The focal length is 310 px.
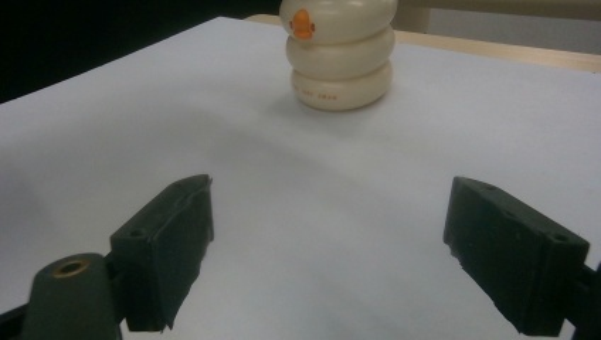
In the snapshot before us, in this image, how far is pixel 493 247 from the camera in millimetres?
78

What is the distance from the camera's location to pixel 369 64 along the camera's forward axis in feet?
0.900

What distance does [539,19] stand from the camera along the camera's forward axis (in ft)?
4.453

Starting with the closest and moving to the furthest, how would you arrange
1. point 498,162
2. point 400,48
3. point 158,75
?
1. point 498,162
2. point 400,48
3. point 158,75

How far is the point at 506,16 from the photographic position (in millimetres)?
1433

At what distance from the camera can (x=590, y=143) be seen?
0.750 ft

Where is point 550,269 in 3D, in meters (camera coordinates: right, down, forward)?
(0.053, 0.021, 0.065)

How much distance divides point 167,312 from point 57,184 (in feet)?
0.923

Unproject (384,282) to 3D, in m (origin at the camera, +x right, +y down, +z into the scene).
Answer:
(0.047, 0.063, 0.171)

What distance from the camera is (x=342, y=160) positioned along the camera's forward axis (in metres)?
0.251

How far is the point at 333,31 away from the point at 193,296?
0.219 meters

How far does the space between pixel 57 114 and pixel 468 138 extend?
1.517ft

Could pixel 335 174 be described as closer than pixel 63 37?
Yes

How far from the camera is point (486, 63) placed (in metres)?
0.339

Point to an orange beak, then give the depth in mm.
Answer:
[301, 24], 250 mm

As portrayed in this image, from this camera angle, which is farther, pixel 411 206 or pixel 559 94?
pixel 559 94

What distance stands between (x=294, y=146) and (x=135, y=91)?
0.263 metres

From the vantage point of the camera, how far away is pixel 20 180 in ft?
0.943
